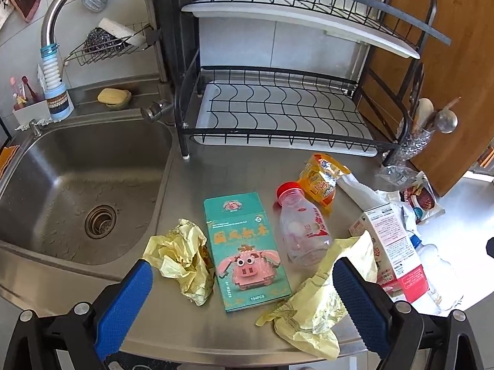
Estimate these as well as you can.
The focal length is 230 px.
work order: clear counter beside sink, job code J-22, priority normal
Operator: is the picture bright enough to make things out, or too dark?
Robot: bright enough
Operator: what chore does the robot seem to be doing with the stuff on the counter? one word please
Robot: tidying
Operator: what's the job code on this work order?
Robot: the job code is J-22.
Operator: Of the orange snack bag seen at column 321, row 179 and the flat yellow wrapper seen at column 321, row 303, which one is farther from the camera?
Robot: The orange snack bag
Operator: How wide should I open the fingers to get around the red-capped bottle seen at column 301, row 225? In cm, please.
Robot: ~6 centimeters
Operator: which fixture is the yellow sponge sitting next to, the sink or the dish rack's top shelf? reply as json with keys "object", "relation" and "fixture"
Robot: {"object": "yellow sponge", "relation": "next to", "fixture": "sink"}
